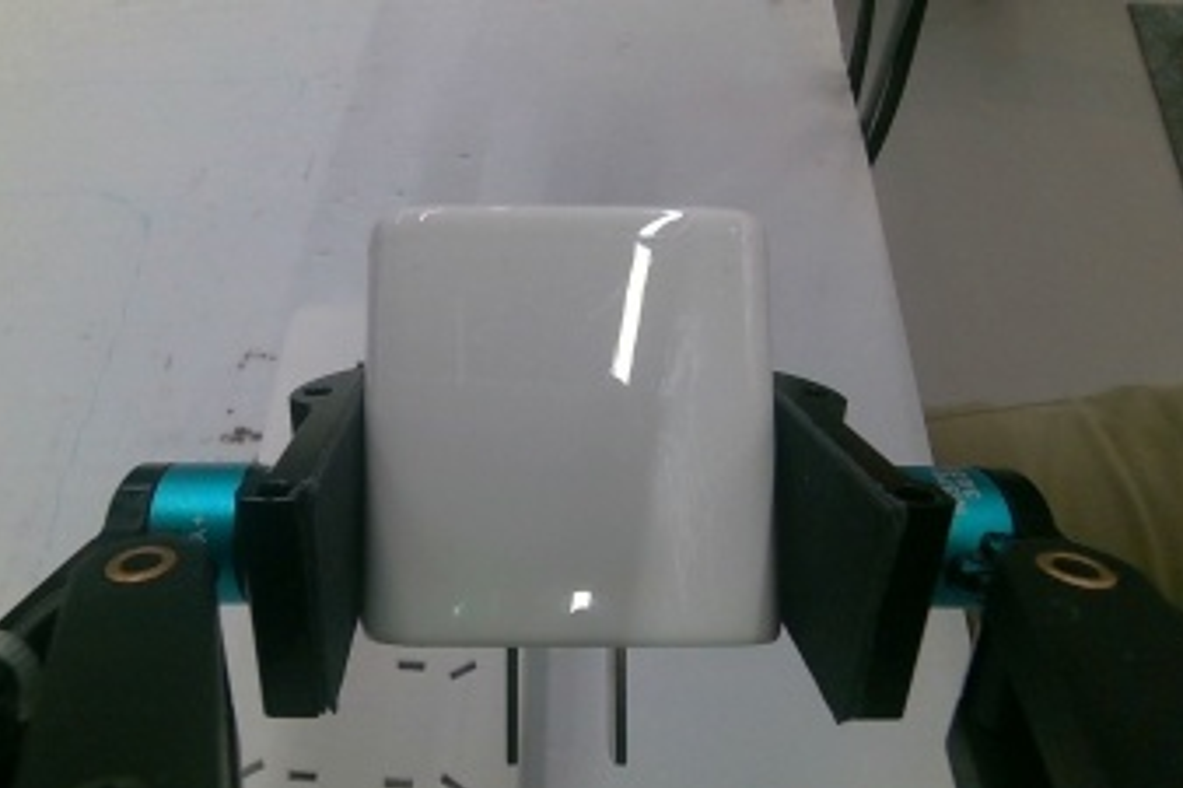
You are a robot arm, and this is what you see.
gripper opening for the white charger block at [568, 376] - 5 centimetres
